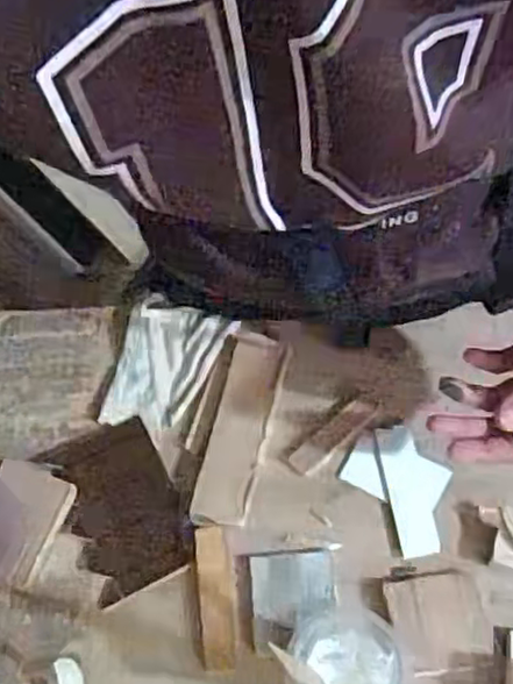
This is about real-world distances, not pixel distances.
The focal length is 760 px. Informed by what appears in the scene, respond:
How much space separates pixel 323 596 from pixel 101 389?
25.1 centimetres

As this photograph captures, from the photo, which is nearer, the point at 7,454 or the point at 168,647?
the point at 168,647

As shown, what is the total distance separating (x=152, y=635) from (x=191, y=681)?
1.72 inches

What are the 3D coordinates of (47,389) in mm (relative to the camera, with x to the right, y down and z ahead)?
(-178, 41, 642)

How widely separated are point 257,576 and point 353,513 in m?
0.09

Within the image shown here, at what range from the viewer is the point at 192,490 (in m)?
0.58

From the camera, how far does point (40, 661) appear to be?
1.736 feet

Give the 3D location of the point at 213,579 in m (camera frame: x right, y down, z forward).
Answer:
(-0.032, 0.175, 0.545)

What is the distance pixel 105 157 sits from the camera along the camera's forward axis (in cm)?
29.0

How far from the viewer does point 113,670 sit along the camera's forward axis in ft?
1.72

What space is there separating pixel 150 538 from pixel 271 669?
134mm

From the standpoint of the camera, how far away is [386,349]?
0.65 m

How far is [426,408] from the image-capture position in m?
0.62

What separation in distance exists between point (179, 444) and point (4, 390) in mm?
162

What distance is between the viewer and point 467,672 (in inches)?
19.81

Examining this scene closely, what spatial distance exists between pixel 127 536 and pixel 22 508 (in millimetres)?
87

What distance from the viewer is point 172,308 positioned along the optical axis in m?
0.67

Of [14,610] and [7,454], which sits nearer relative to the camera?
[14,610]

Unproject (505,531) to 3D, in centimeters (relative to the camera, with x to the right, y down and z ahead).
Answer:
(18.0, 13.7, 54.4)

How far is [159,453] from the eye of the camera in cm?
60.5

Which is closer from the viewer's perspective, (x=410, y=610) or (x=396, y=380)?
(x=410, y=610)
